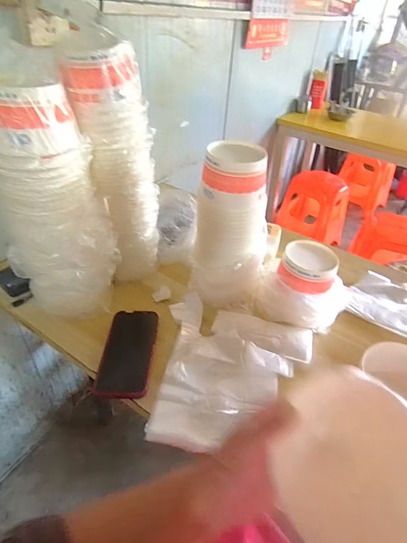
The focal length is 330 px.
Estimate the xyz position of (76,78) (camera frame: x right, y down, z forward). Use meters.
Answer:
(-0.178, -0.272, 0.464)

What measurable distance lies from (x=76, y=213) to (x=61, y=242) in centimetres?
4.9

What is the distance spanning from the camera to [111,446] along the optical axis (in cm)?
109.6

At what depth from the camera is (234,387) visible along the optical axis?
1.708 ft

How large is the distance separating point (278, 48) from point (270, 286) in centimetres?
125.5

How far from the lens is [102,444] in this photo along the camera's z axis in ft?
3.578

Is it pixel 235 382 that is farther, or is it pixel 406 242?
pixel 406 242

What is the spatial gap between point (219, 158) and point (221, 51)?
0.803m

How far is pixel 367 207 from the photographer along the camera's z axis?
2.276 metres

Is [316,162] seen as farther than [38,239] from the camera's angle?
Yes

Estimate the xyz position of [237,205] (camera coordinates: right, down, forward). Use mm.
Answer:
(55, -106, 521)

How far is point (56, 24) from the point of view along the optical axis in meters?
0.603

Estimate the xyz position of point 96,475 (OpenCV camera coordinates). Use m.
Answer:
(-0.321, 0.616, 1.047)

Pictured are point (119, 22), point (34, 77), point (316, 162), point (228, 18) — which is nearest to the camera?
point (34, 77)

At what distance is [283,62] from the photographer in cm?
146.1

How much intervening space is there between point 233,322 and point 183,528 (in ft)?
1.139

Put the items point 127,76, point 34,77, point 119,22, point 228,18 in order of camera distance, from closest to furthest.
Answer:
point 34,77 → point 127,76 → point 119,22 → point 228,18

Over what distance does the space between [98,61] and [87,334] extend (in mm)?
424

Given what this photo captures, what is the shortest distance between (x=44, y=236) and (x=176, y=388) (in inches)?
11.94

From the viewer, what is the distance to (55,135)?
1.437 feet

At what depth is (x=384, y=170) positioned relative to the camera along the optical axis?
2106 millimetres

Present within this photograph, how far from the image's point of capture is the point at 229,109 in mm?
1236

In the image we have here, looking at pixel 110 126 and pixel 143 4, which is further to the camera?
pixel 143 4
